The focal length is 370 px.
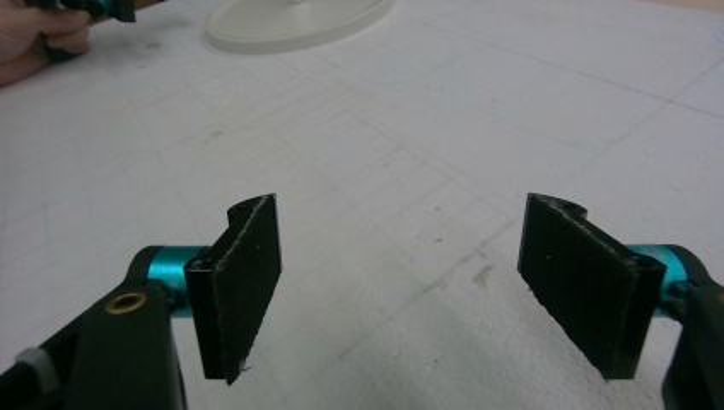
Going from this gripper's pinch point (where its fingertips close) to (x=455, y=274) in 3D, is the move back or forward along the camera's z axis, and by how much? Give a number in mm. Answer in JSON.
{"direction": "forward", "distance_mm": 39}

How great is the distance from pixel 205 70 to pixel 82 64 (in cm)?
18.2

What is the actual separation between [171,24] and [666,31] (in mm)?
506

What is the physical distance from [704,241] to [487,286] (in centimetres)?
8.6

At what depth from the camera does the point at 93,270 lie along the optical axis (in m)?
0.18

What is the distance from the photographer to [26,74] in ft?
1.29

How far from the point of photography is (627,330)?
6.7 cm

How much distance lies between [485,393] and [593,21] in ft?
1.00

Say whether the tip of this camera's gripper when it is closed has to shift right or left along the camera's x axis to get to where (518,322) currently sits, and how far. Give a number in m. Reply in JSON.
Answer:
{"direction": "right", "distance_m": 0.048}

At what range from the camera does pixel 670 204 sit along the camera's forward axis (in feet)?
0.52

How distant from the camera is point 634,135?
193 millimetres

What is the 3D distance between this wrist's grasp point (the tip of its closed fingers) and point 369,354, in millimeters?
52

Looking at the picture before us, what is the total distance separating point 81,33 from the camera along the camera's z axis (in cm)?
40.0

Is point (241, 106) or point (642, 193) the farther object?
point (241, 106)

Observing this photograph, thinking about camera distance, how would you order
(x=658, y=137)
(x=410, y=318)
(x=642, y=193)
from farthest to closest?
(x=658, y=137) → (x=642, y=193) → (x=410, y=318)

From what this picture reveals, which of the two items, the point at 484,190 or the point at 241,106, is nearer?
the point at 484,190

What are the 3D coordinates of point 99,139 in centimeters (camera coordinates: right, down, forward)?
(-19.6, -4.9, 27.6)

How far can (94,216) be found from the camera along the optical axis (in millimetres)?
213

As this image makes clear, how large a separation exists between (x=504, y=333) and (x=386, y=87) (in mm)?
189

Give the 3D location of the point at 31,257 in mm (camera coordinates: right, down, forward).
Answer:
(-176, 28, 196)

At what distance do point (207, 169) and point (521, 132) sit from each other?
186mm

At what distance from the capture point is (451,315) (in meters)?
0.14

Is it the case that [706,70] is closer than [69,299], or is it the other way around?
[69,299]

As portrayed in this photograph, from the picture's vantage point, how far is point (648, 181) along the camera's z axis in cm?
16.9

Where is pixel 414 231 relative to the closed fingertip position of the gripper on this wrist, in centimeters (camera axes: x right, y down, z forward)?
(1.5, 0.6, 5.7)

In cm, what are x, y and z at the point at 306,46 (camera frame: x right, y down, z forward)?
(-5.0, -14.3, 33.6)

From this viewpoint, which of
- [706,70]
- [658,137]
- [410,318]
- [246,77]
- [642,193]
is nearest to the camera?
[410,318]
